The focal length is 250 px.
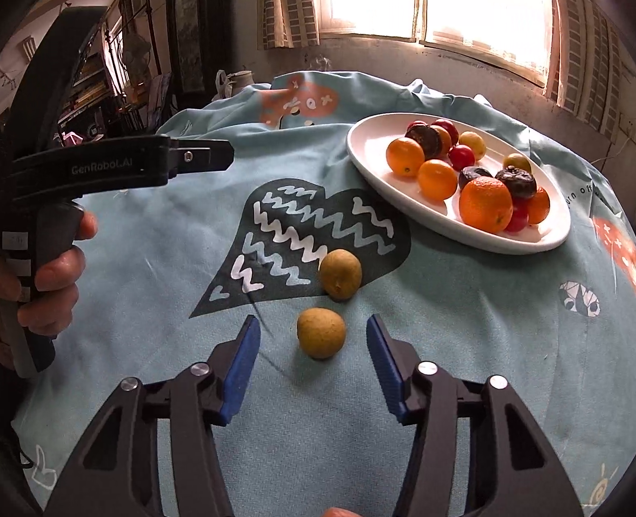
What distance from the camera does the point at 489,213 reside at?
14.6 cm

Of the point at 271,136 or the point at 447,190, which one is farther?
the point at 271,136

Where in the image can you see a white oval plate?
(371,162)

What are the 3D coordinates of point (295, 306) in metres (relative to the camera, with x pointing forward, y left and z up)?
(0.152, 0.014, -0.029)

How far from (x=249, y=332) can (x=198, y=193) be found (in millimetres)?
184

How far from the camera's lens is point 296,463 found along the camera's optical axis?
0.091 metres

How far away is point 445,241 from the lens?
0.170 meters

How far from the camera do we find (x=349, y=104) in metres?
0.341

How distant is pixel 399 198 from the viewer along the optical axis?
0.159m

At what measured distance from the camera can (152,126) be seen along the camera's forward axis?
139.1 cm

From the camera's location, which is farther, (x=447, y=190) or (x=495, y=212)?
(x=447, y=190)

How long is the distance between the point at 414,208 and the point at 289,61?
135.6cm

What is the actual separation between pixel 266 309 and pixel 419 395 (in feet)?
0.349

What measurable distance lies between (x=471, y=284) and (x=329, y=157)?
0.194m

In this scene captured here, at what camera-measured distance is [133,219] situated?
21.9 cm

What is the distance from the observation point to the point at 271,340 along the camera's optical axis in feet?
0.451

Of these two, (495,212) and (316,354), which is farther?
(495,212)

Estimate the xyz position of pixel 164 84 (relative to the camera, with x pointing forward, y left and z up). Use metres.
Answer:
(1.224, 1.100, 1.245)
